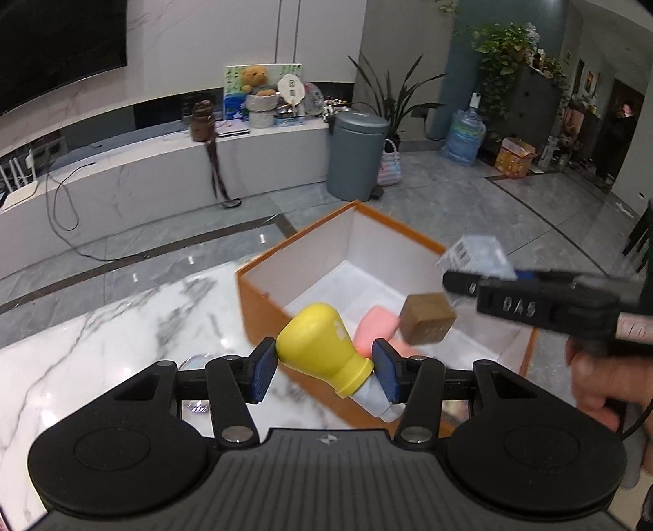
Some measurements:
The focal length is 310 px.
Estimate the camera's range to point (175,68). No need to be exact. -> 99 cm.
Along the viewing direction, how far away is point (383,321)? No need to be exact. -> 35 cm.
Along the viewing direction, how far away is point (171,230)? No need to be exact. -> 114 cm.
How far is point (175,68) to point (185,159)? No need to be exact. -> 45 cm.
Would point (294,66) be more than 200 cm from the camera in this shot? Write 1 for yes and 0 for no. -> 0
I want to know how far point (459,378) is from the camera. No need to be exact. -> 9 cm.
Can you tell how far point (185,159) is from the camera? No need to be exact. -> 108 cm.
